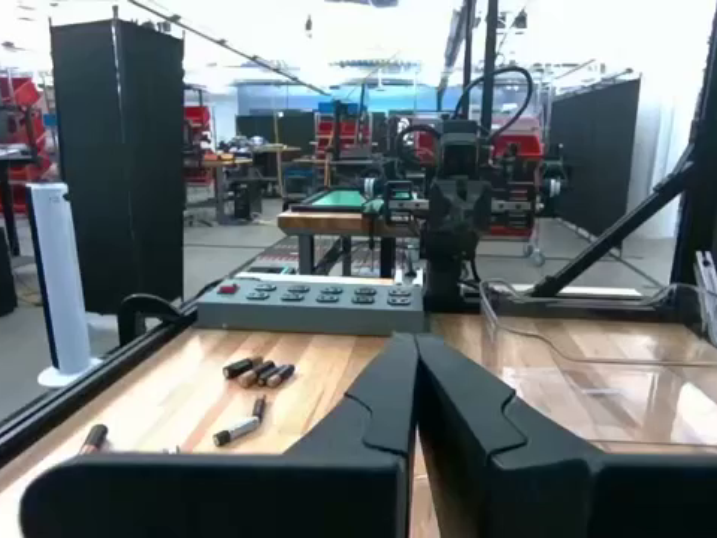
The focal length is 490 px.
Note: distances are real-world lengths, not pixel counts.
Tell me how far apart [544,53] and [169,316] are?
488.7 cm

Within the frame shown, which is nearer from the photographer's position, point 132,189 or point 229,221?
point 132,189

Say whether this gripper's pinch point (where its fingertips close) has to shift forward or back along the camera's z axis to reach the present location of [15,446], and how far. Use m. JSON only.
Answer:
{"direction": "forward", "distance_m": 0.303}

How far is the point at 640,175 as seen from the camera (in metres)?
4.302

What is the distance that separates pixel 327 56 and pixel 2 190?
311.9 cm

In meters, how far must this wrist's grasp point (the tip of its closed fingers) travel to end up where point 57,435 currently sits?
0.454

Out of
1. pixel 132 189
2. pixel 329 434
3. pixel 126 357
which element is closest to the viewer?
pixel 329 434

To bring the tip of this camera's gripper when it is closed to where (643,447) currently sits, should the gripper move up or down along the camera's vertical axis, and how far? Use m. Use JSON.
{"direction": "down", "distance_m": 0.139}

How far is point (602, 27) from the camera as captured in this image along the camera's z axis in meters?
4.301

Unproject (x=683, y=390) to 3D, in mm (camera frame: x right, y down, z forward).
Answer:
(296, 111, 426)

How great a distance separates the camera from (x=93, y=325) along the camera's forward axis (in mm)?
3053

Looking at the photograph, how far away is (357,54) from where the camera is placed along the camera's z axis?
492.4 centimetres

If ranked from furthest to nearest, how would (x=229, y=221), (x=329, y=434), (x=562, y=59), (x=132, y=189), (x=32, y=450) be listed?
(x=229, y=221), (x=562, y=59), (x=132, y=189), (x=32, y=450), (x=329, y=434)

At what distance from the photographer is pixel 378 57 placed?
4.904 metres

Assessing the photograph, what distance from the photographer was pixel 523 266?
13.200ft

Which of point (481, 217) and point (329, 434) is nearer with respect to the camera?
point (329, 434)

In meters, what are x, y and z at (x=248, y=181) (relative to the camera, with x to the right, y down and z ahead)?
(-1.291, -1.031, 5.773)

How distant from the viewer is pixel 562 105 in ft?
16.058

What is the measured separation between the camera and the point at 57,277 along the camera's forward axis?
2244 millimetres

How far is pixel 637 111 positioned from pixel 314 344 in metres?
4.586

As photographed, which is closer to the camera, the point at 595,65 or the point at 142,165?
the point at 142,165

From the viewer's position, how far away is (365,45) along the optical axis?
192.34 inches

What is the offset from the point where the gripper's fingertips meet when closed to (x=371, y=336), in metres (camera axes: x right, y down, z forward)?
(0.004, 0.073, 0.552)

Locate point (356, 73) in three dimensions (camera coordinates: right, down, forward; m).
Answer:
(-0.019, -2.009, 5.000)

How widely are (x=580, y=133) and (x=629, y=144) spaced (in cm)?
59.6

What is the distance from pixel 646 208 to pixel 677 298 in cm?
14.5

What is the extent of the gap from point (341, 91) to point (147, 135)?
2688 mm
